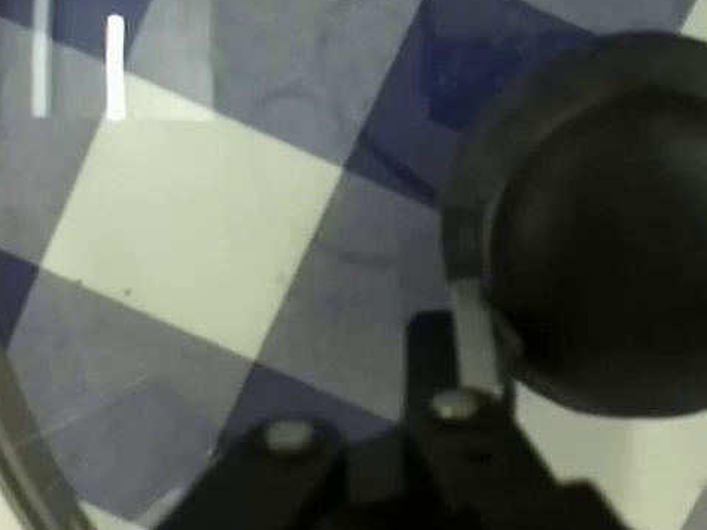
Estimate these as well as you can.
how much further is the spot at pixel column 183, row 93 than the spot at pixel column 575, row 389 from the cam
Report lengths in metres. 0.047
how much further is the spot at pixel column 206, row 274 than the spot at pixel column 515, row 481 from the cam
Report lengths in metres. 0.102
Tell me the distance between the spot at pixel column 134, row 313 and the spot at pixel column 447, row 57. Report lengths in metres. 0.077
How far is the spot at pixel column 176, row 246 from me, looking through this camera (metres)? 0.210
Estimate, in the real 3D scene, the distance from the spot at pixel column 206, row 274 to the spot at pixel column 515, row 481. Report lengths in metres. 0.113
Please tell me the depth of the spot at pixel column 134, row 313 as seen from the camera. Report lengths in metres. 0.213
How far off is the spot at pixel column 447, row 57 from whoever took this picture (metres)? 0.196
